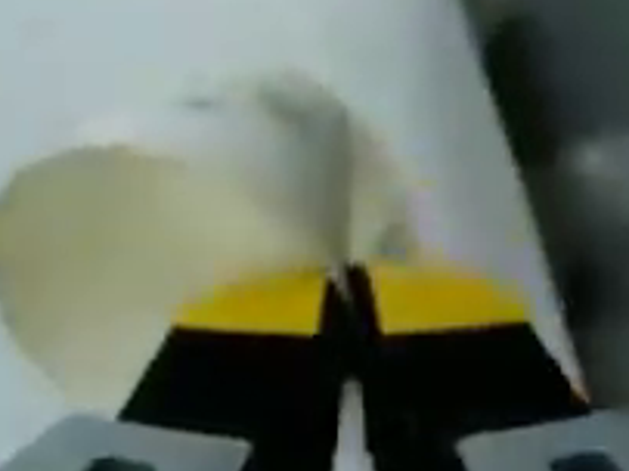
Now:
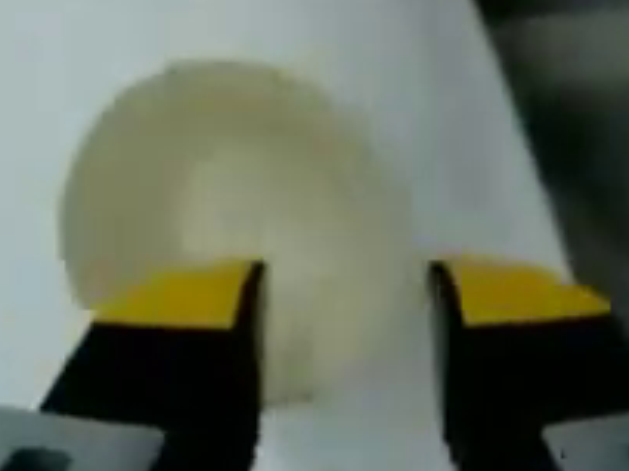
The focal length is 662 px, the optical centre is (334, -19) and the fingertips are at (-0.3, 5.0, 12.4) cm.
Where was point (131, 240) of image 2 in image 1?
[203, 263]
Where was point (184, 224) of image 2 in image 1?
[252, 250]
